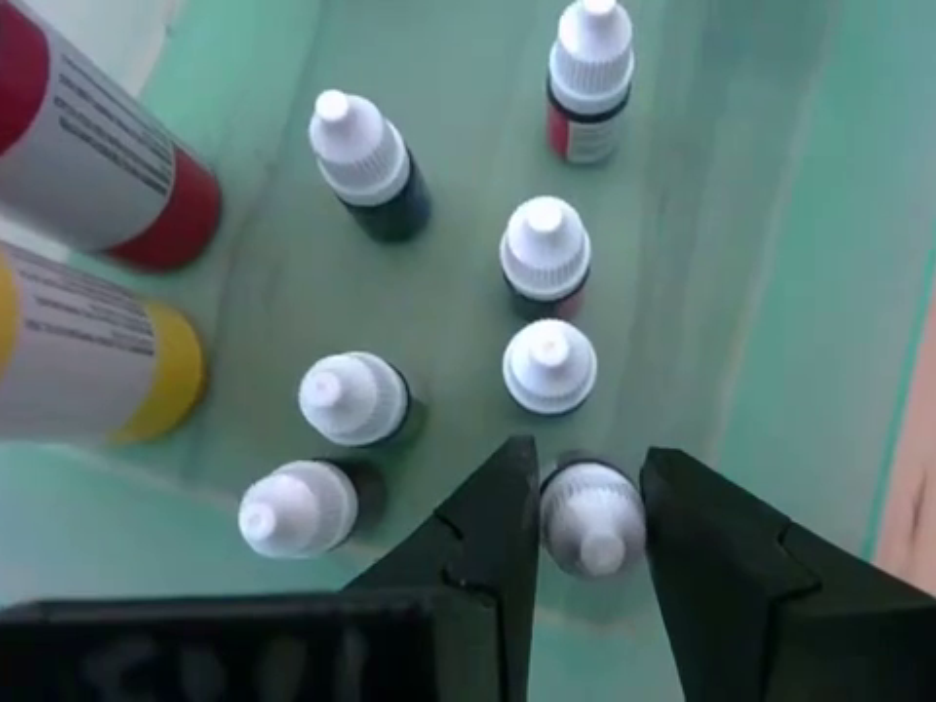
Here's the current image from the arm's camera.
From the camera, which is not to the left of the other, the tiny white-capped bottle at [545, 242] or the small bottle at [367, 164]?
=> the tiny white-capped bottle
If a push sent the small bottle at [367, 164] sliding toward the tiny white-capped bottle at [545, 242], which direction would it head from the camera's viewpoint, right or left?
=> right
